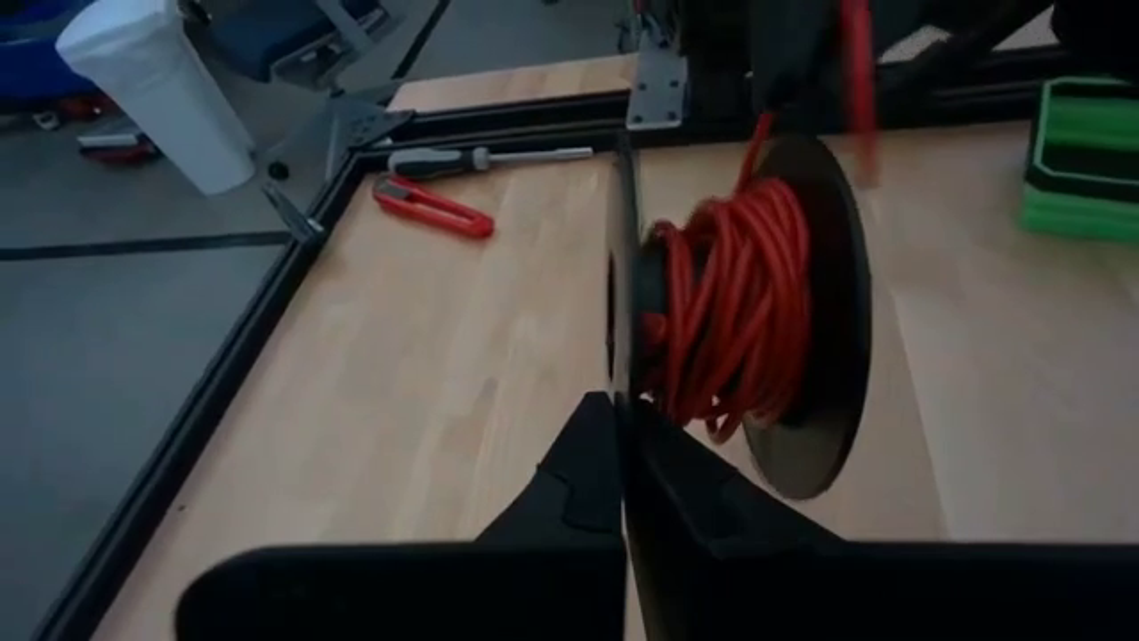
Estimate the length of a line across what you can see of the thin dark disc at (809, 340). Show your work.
Physical size ≈ 6.8 cm
Edge pixels: (803, 499), (818, 142)
Apparent size = √((818 − 803)² + (499 − 142)²) = 357 px
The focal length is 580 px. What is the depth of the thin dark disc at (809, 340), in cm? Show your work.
Distance from the camera = focal length × physical size / apparent size = 580 × 6.8 / 357 = 11.0 cm
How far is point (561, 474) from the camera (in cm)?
7.3
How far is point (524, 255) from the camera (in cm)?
47.1
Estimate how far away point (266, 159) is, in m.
2.296
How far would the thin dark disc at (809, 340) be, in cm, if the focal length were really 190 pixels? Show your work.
Distance from the camera = focal length × physical size / apparent size = 190 × 6.8 / 357 = 3.6 cm
